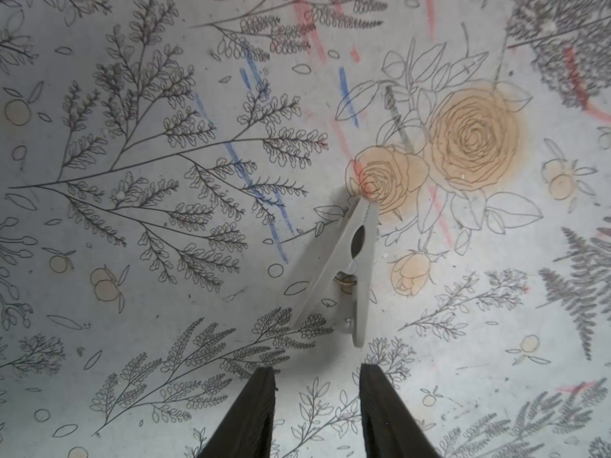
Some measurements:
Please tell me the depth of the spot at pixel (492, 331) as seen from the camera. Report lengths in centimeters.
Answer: Roughly 11.1 centimeters
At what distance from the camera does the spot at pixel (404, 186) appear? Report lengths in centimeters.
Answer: Roughly 10.3 centimeters
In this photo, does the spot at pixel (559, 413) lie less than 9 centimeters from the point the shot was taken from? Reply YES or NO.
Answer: NO
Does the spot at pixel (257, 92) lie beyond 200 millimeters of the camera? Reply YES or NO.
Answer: NO
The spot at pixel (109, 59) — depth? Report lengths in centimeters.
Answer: Roughly 9.7 centimeters
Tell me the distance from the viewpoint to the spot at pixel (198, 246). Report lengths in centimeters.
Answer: Roughly 10.5 centimeters
